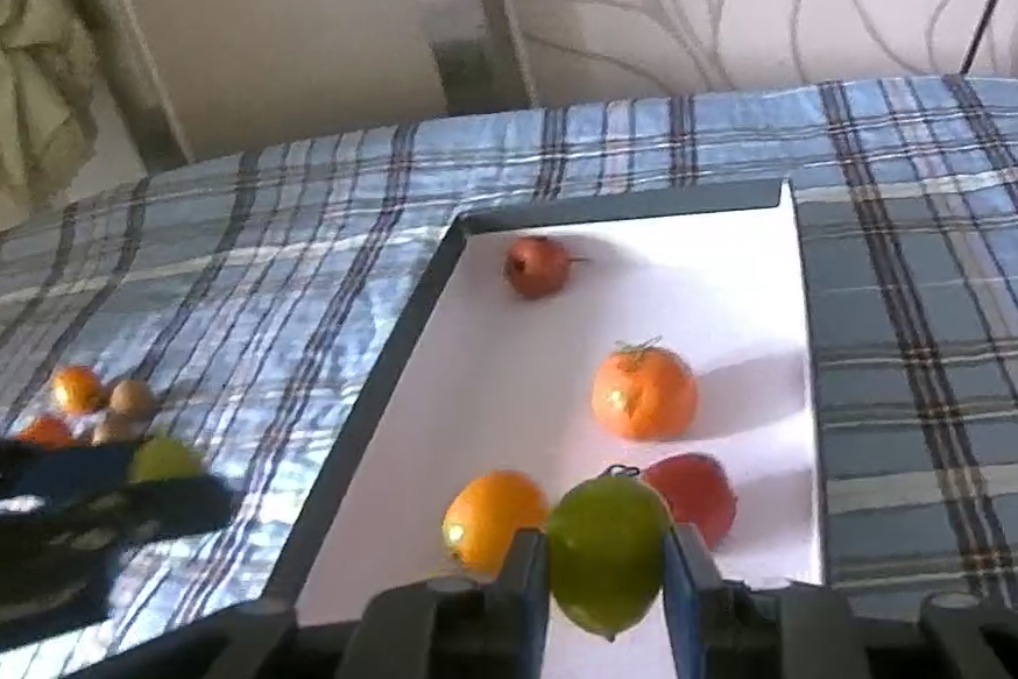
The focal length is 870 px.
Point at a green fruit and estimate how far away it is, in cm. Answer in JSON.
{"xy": [607, 527], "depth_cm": 13.6}
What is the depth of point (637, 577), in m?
0.13
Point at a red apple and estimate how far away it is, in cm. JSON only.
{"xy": [698, 490], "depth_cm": 27.8}
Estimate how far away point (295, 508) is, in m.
0.36
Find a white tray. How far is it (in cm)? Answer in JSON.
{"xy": [490, 390], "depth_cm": 39.1}
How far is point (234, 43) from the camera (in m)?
0.69
